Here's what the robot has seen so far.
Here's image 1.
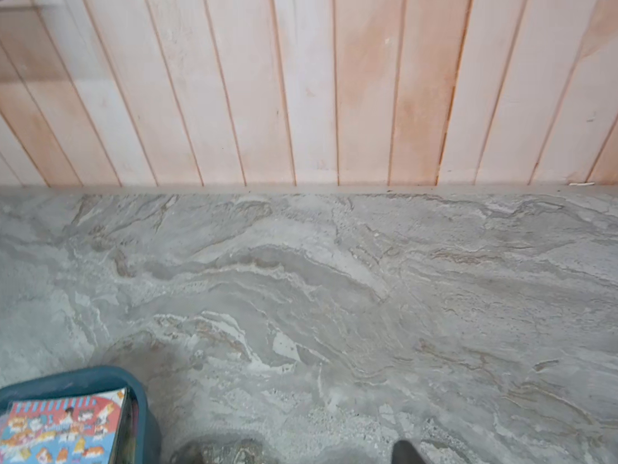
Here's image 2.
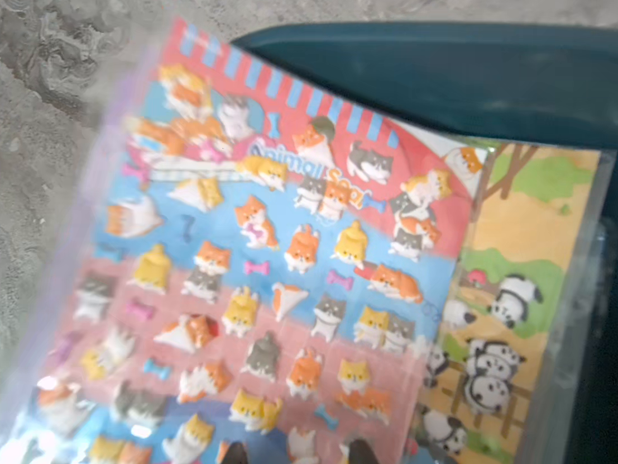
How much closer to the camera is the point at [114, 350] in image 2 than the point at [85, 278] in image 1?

36.8 centimetres

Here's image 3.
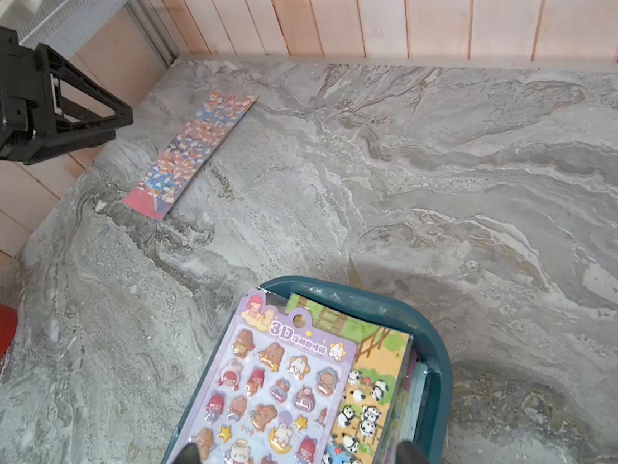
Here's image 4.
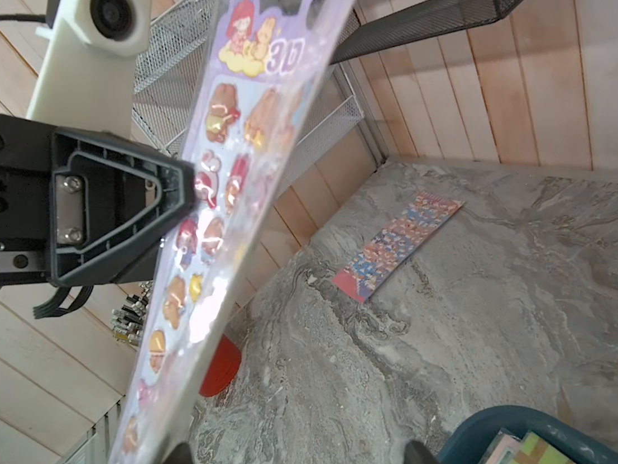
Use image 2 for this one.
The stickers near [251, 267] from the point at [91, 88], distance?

21.8 centimetres

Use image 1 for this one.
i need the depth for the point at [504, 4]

39.1 centimetres

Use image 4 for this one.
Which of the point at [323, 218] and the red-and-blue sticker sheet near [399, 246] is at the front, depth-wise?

the red-and-blue sticker sheet near [399, 246]

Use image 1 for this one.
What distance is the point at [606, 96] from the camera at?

42.8 centimetres

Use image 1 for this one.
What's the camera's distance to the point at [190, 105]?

51.2 centimetres

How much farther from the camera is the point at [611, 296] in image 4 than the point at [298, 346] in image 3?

11.0 centimetres

